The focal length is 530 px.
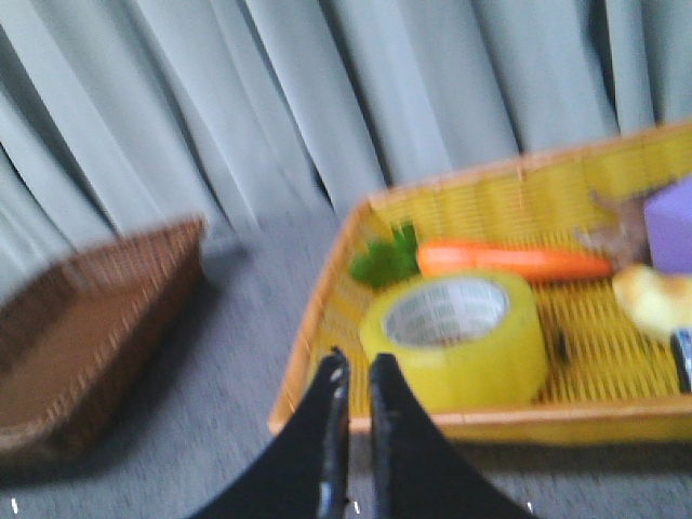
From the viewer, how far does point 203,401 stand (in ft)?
1.457

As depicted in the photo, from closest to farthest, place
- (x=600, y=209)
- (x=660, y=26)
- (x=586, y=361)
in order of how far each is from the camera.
(x=586, y=361) < (x=600, y=209) < (x=660, y=26)

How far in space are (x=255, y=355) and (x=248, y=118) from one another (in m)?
0.303

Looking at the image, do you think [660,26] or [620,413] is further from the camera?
[660,26]

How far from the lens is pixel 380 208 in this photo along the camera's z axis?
514 millimetres

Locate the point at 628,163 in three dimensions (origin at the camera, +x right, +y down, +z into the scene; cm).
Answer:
(22.6, -6.8, 43.3)

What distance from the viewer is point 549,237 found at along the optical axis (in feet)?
1.513

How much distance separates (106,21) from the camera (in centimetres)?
63.1

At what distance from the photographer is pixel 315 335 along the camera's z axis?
372mm

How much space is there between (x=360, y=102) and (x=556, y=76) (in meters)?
0.220

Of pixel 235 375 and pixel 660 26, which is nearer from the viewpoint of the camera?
pixel 235 375

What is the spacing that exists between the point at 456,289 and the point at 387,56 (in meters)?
0.332

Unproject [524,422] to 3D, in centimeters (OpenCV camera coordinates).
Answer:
(8.0, 8.0, 24.4)

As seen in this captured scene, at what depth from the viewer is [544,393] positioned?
32.8 cm

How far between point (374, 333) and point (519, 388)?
95 millimetres

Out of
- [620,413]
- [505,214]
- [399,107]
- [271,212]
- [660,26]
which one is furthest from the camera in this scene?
[271,212]

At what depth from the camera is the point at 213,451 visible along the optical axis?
392 mm

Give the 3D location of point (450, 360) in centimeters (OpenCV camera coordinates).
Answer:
(5.6, 6.3, 29.8)

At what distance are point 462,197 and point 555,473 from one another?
0.261 m

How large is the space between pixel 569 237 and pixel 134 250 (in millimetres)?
507

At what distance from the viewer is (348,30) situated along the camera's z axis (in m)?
0.599

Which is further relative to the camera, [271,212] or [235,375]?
[271,212]

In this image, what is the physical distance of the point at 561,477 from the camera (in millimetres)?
285
